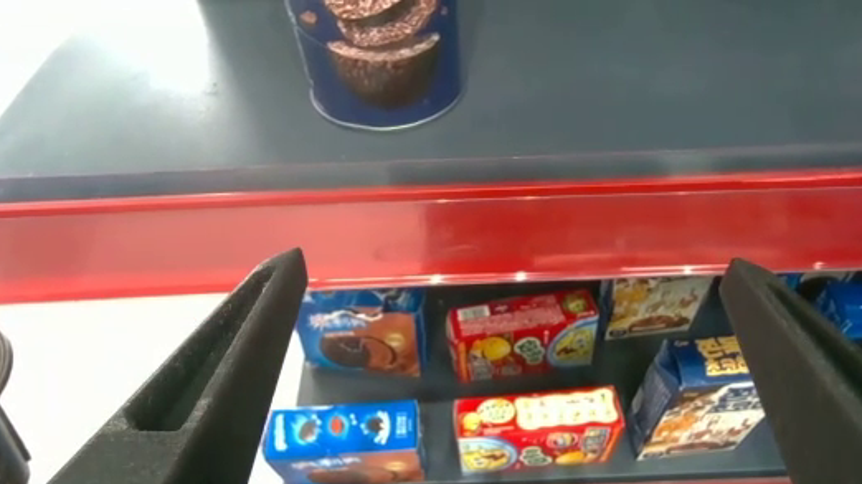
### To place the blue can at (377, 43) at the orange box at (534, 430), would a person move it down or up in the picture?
Down.

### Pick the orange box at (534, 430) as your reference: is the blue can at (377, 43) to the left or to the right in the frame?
Left.

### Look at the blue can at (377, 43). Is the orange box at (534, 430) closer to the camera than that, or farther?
Farther.

